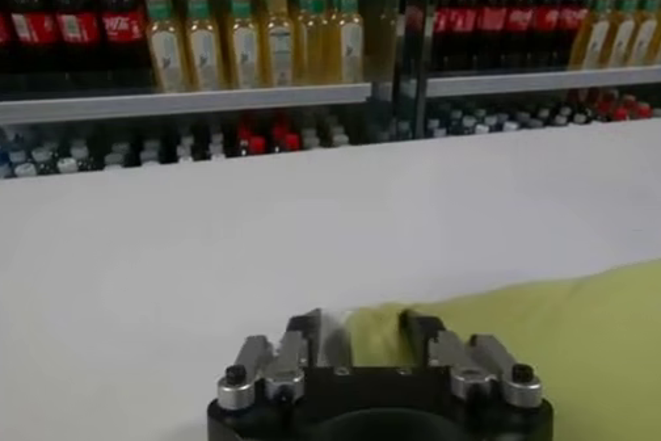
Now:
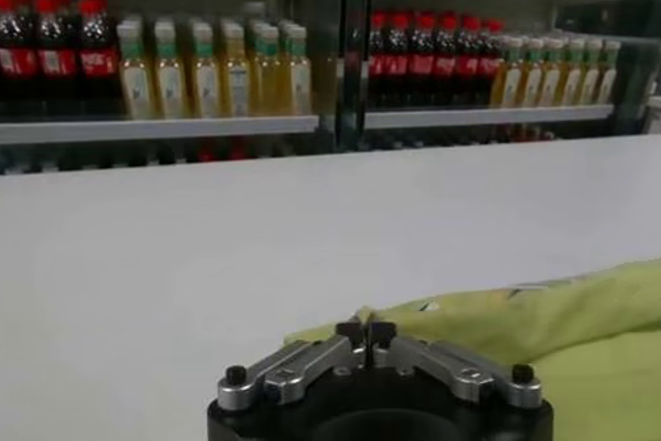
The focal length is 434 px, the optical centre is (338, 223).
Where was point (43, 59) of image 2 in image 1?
[62, 25]
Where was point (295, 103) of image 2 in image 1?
[345, 68]
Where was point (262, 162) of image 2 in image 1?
[323, 155]
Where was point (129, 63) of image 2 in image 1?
[157, 27]
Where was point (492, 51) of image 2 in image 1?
[577, 0]
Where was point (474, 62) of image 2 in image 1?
[554, 14]
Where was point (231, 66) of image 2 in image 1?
[272, 26]
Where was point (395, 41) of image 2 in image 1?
out of view
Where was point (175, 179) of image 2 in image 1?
[215, 183]
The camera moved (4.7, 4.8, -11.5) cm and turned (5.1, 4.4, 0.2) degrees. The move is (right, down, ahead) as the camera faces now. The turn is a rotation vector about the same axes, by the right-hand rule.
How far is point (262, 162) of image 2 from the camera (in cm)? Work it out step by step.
In image 1: (323, 155)
Lens distortion: small
Without the rotation = (323, 155) rotated by (-5.1, -4.4, -0.2) degrees = (290, 194)
Shift in y = 194 - 162 = 32 px
Pixels from centre = 194 - 223 = -29 px
Depth = (focal length × move down - pixels from centre × move ahead) / shift = (434 × 4.8 - (-29) × (-11.5)) / 32 = (2083.2 - 333.5) / 32 = 1749.7 / 32 = 54.7 cm
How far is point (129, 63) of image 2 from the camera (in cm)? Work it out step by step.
In image 1: (157, 27)
Lens distortion: small
Without the rotation = (157, 27) rotated by (-5.1, -4.4, -0.2) degrees = (123, 67)
Shift in x = 123 - 129 = -6 px, too small to triangulate
Depth by eye ≈ 91.0 cm
